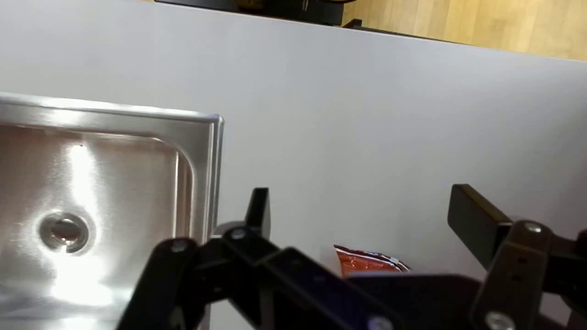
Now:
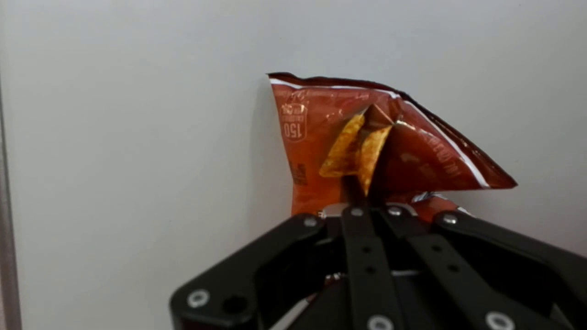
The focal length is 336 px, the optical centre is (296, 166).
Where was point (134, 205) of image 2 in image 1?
hidden
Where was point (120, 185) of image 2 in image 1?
hidden
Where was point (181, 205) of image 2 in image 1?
hidden
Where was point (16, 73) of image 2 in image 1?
hidden
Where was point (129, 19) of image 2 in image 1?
hidden
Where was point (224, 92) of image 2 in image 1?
hidden
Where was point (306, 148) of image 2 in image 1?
hidden
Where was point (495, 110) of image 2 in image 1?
[421, 253]
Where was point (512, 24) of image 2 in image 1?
[425, 218]
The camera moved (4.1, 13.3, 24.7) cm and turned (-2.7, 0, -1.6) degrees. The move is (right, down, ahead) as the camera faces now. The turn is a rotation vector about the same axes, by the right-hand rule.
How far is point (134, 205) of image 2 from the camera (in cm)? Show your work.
Same point in image 1: hidden, so can't triangulate
Depth by eye ≈ 20.2 cm
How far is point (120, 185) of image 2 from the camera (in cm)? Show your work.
Same point in image 1: hidden, so can't triangulate
Depth by eye ≈ 19.8 cm
